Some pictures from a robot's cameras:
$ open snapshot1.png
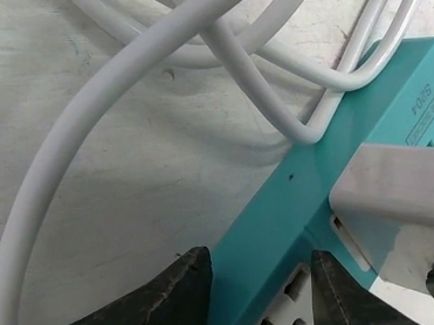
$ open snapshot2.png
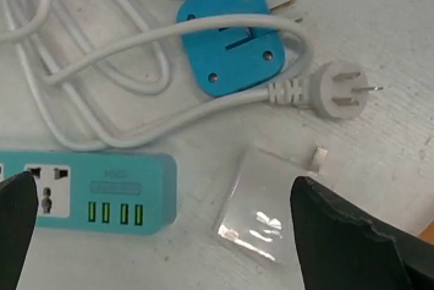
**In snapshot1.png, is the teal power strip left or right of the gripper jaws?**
right

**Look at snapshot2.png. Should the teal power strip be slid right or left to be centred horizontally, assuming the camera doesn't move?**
right

